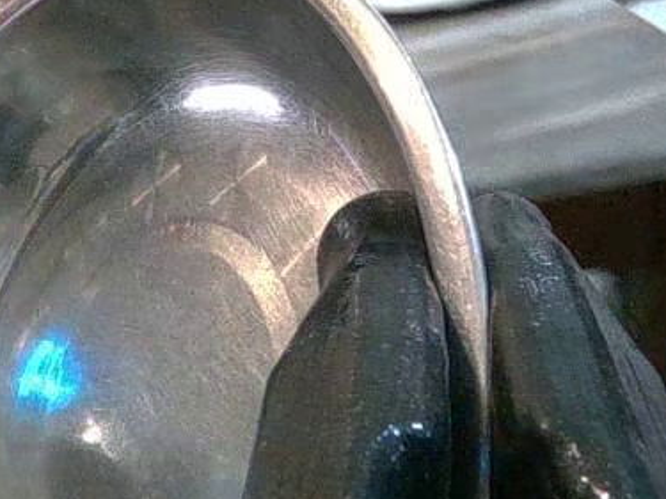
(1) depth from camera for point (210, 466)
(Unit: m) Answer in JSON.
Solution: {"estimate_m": 0.135}
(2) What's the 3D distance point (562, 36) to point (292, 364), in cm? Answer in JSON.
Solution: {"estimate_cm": 57.4}
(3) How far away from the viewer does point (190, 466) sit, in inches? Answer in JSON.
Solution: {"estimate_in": 5.4}
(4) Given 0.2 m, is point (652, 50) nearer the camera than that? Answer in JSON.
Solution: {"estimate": false}
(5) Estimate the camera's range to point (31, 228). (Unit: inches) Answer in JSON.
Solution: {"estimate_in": 6.8}
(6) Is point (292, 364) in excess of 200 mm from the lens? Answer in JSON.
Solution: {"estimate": false}
